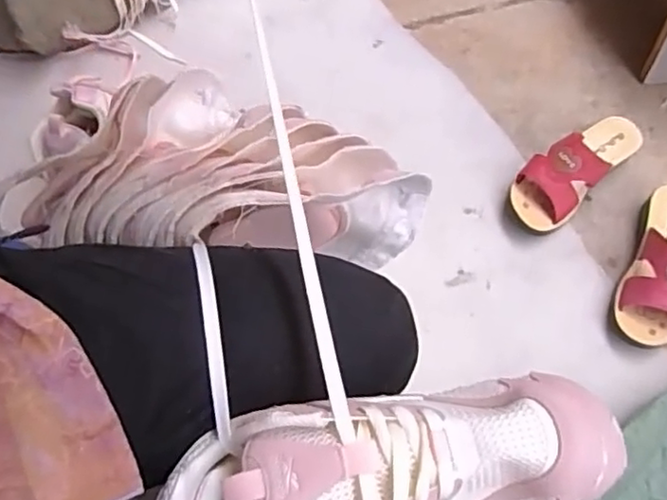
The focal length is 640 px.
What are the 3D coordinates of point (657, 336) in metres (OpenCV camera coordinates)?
(0.386, 0.104, 0.758)

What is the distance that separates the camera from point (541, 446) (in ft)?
1.11

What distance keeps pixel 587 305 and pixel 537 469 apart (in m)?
0.49

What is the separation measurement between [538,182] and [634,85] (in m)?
0.27

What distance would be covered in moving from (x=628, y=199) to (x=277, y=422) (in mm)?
703

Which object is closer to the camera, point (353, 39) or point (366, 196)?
point (366, 196)

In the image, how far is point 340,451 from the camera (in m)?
0.33

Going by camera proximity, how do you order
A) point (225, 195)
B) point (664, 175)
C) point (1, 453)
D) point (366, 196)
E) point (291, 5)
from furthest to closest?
1. point (291, 5)
2. point (664, 175)
3. point (366, 196)
4. point (225, 195)
5. point (1, 453)

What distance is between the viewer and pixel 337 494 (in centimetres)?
32.5

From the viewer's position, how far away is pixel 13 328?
32.9 cm

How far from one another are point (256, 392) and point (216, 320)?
0.05 m

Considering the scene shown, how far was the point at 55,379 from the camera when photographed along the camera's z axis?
337 millimetres

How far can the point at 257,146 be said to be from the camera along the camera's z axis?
509mm

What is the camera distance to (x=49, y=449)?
0.31 m

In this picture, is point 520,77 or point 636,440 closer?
point 636,440

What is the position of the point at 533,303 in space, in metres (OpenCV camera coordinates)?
(0.246, 0.067, 0.782)

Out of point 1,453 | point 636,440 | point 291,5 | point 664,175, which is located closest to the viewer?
point 1,453

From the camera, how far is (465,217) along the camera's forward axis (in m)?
0.84

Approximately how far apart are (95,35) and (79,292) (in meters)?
0.65

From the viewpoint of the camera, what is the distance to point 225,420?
367 mm

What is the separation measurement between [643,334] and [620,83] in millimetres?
395

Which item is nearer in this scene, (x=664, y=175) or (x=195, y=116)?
(x=195, y=116)

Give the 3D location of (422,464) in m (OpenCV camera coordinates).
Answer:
(0.047, 0.114, 0.334)
